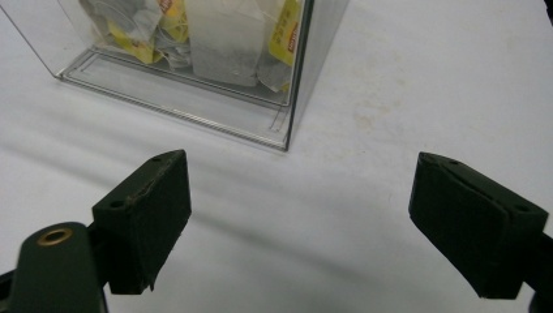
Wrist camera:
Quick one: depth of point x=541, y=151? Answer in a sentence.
Point x=541, y=151 lies at roughly 6.7 in from the camera.
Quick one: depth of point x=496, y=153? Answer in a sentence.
Point x=496, y=153 lies at roughly 6.6 in from the camera.
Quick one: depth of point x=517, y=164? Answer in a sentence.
Point x=517, y=164 lies at roughly 6.4 in from the camera.
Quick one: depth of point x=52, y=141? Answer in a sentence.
Point x=52, y=141 lies at roughly 6.1 in from the camera.
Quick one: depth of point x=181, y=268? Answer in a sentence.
Point x=181, y=268 lies at roughly 4.8 in from the camera.
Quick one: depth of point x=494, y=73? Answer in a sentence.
Point x=494, y=73 lies at roughly 8.2 in from the camera.
